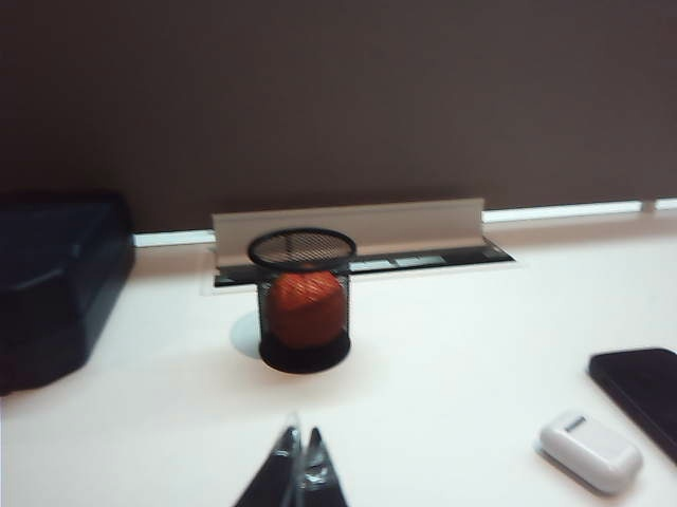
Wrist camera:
Question: How far sideways must you move the gripper to be aligned with the phone? Give it in centimeters.
Answer: Maybe 23.3 cm right.

